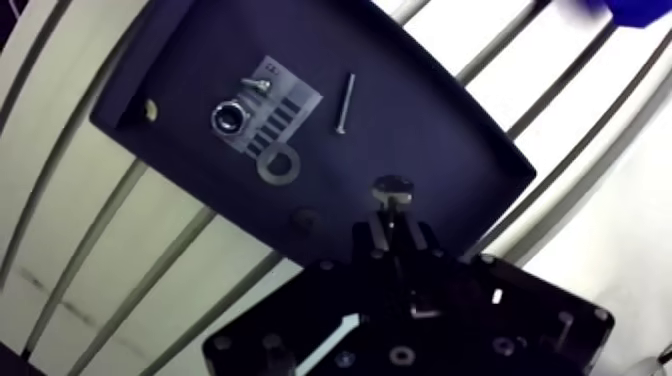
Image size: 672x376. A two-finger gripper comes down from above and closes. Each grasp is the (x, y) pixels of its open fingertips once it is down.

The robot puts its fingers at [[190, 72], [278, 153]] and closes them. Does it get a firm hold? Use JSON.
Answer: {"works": true}

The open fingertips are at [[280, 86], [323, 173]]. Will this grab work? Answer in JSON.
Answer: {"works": false, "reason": "misses"}

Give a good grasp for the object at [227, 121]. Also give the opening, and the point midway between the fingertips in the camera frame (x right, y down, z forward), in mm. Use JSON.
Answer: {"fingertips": [[203, 91], [260, 138]], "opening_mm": 39, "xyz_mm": [-46, -39, 191]}

